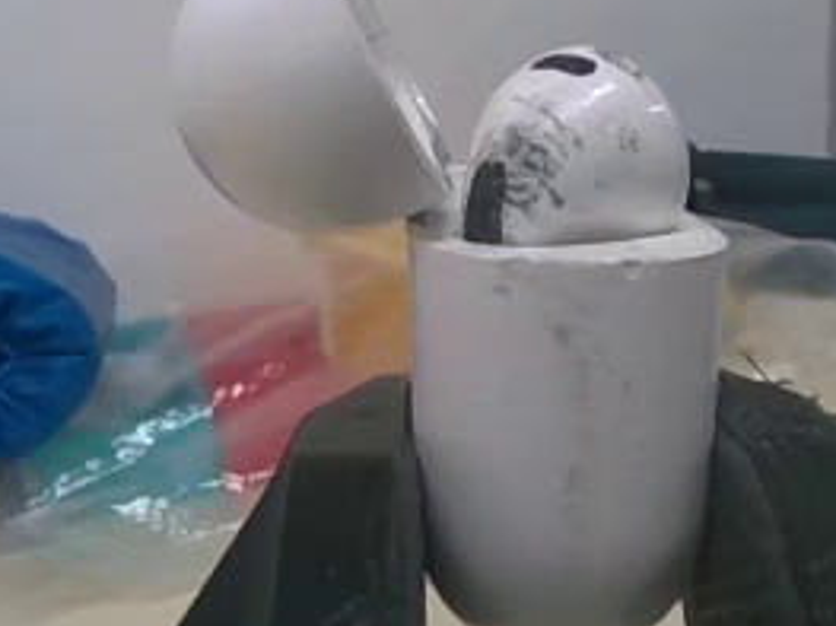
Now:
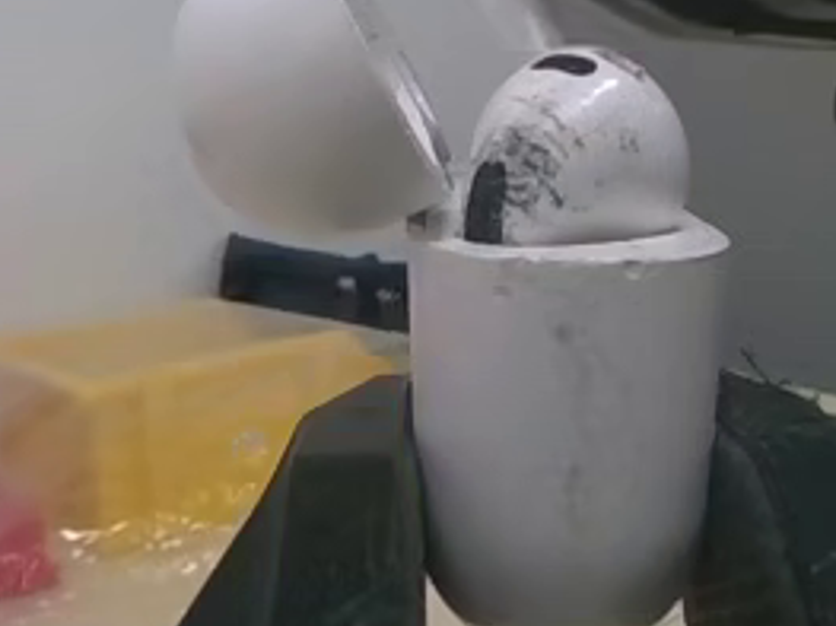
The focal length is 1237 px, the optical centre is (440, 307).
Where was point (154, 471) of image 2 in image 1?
hidden
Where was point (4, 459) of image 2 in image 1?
[344, 338]
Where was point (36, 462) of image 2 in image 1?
[385, 339]
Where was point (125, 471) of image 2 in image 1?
hidden
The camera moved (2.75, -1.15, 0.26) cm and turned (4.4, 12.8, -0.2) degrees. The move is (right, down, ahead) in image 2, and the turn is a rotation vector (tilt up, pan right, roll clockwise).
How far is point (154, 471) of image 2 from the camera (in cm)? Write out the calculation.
Same point in image 1: hidden, so can't triangulate
Estimated depth ≈ 54.4 cm
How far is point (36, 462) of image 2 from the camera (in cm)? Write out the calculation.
Same point in image 1: (385, 339)
Lens distortion: small
With the camera's turn undone = (385, 339) rotated by (-4.4, -12.8, 0.2) degrees = (99, 437)
Shift in x = 99 - 36 = 63 px
Pixels from centre = 99 - 440 = -341 px
Depth = (focal length * move right - pixels from centre * move ahead) / shift = (1237 * 2.75 - (-341) * 0.26) / 63 = (3401.75 - (-88.66)) / 63 = 3490.41 / 63 = 55.4 cm
